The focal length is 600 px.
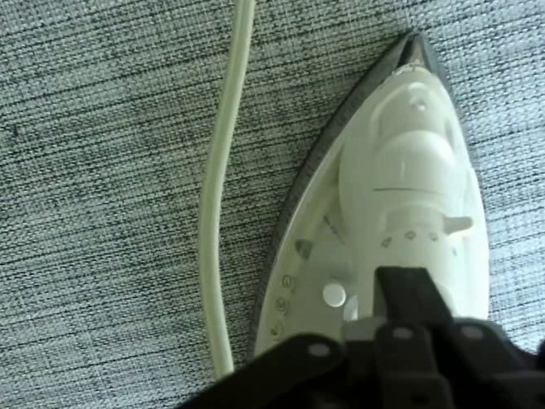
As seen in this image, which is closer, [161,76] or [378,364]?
[378,364]

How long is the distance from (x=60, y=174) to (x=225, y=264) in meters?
0.09

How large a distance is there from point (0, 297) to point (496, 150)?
26.8 cm

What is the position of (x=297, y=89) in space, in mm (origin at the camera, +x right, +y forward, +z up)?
(12, 289, 55)

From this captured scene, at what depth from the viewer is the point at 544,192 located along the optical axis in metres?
0.29

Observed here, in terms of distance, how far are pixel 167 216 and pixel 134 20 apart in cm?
9.4

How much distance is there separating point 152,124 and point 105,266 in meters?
0.08

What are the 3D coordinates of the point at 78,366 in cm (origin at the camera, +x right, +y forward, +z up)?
(-10.7, 33.4, -9.0)

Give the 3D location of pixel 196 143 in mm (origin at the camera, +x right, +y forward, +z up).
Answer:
(-37, 299, 30)

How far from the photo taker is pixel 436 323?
132 mm

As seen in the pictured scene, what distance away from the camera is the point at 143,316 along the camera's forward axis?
1.065ft

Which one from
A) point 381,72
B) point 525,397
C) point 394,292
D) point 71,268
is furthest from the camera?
point 71,268

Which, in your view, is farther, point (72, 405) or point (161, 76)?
point (72, 405)

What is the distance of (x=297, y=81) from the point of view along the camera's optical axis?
0.946 feet

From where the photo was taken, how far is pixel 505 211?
0.30m

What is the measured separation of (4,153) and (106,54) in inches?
2.86

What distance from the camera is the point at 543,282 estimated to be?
1.007ft

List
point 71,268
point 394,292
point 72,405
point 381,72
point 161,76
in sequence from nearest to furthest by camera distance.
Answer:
point 394,292, point 381,72, point 161,76, point 71,268, point 72,405

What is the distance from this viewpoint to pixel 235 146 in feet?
0.98

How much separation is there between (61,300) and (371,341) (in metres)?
0.24

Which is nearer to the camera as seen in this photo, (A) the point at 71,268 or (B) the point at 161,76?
(B) the point at 161,76

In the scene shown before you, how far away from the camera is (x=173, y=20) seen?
28.5 centimetres

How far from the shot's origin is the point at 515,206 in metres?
0.30
